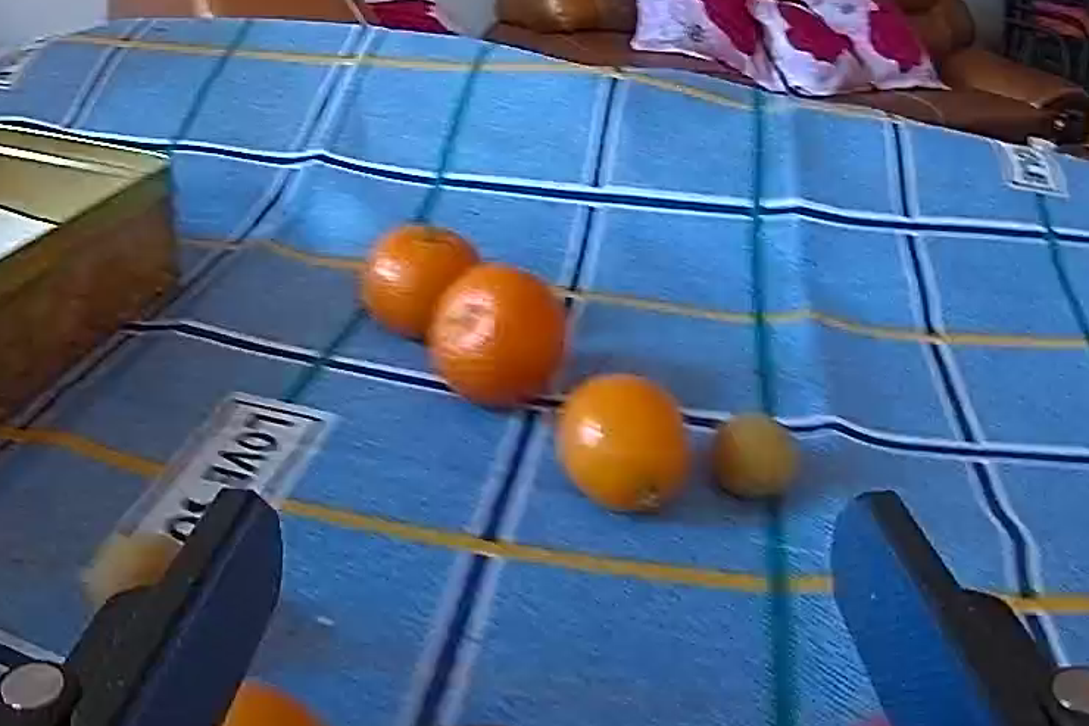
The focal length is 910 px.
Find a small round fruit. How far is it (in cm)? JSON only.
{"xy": [618, 429], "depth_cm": 24.6}
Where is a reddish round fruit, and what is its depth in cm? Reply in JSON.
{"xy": [496, 342], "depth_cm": 28.1}
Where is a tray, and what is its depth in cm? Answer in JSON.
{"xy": [13, 321], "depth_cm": 25.4}
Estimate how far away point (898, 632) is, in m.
0.091
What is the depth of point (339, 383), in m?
0.298
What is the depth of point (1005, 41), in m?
3.680
